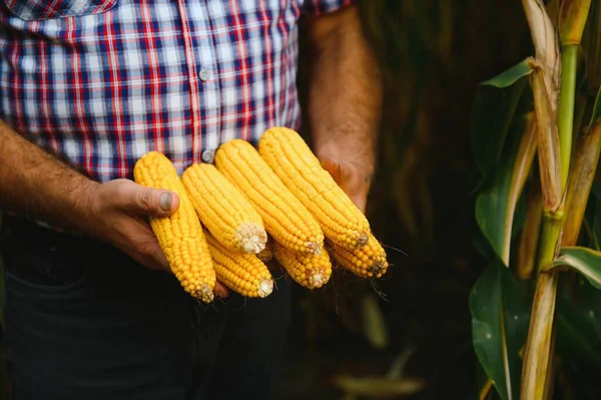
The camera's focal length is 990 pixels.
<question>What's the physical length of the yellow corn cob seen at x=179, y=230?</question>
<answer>I'd say 18.5 cm.</answer>
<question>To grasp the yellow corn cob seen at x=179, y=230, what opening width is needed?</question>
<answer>About 5.2 cm across.</answer>
